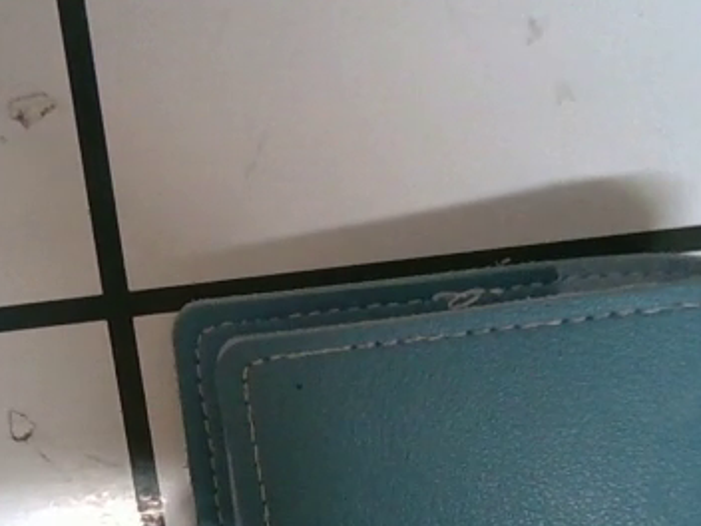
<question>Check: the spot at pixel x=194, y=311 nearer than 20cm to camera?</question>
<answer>yes</answer>
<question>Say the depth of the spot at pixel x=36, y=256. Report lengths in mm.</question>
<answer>113mm</answer>
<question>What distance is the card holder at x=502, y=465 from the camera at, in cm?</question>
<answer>10.7cm</answer>
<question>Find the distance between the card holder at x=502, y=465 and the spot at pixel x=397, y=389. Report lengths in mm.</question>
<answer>18mm</answer>
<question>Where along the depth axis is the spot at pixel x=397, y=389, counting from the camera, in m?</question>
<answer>0.104m</answer>
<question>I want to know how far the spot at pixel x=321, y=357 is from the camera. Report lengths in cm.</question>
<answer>10.3cm</answer>
